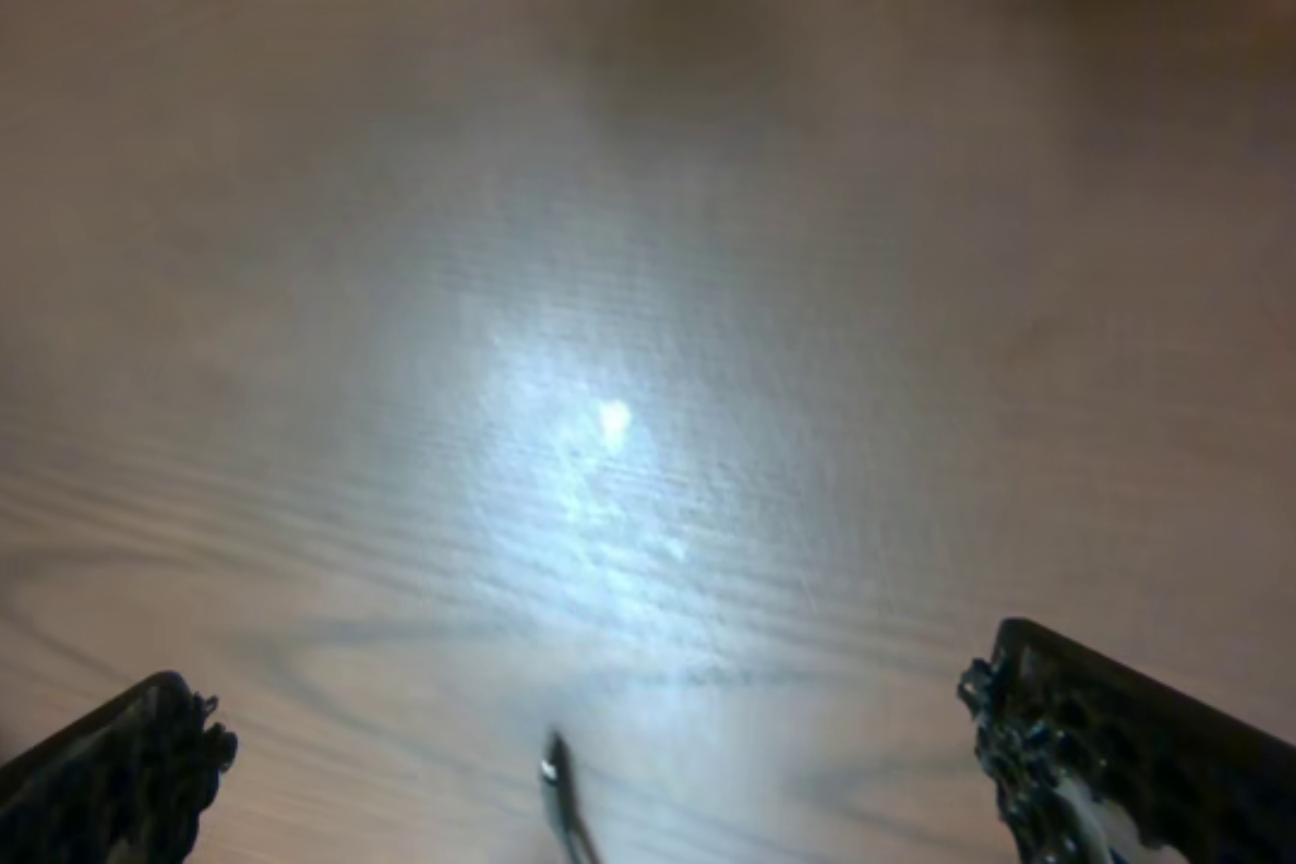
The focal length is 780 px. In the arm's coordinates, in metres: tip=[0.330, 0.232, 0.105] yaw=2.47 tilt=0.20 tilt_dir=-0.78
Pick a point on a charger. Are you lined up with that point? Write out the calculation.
Charger: pixel (565, 793)
Going straight down, the gripper lands at: (656, 386)
Error right in the picture ≈ -0.025 m
Error up in the picture ≈ -0.158 m
Picture right, in the arm's axes = (cos(yaw), sin(yaw)) = (cos(2.47), sin(2.47)) = (-0.783, 0.622)
Picture up, in the arm's axes = (-sin(yaw), cos(yaw)) = (-0.622, -0.783)
Move = error right × picture right + error up × picture up = -0.025 × (-0.783, 0.622) + (-0.158) × (-0.622, -0.783) = (0.118, 0.108) m
Target = tip + move = (0.330, 0.232) + (0.118, 0.108) = (0.448, 0.340) m
Distance to move = √(0.118² + 0.108²) = 0.160 m
Lined up (within 0.02 m)? 0.160 ≥ 0.02, so no
